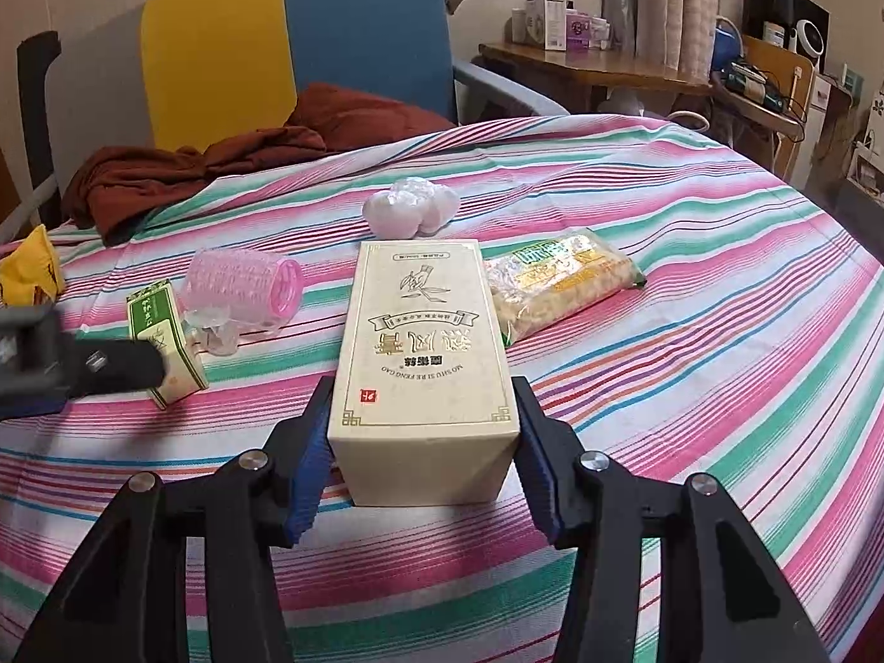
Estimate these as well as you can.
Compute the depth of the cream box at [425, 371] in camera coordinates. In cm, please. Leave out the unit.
11.0

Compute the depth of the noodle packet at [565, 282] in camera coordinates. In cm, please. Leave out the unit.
18.8

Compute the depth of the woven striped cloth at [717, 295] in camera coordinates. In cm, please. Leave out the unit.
19.6

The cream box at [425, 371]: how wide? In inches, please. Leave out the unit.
2.0

